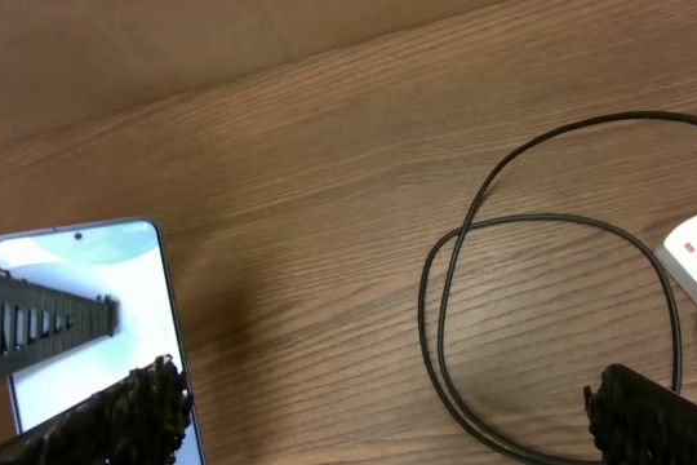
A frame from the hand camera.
In this image, is the phone located at (93, 260) less than 10 cm from the tips of the fingers?
1: No
2: Yes
Answer: 1
